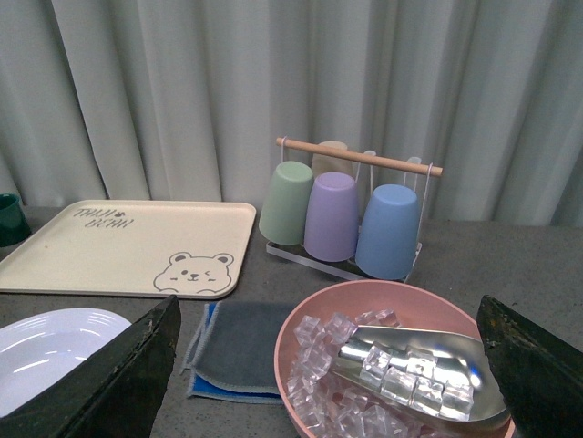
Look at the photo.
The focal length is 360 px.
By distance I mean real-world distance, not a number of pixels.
Length of the straight line joining pixel column 356, row 61 and pixel column 250, row 180? Answer: 0.283 m
Report the point-to-point distance between pixel column 245, row 68 and pixel column 563, row 56. Answer: 0.510 m
does pixel column 132, row 190 sit further than 0.4 m away from the lens Answer: Yes
Distance of pixel column 245, row 68 from the lens? Answer: 0.589 m
How far away does pixel column 19, row 234 sit from the point where this was shot? Answer: 0.643 m
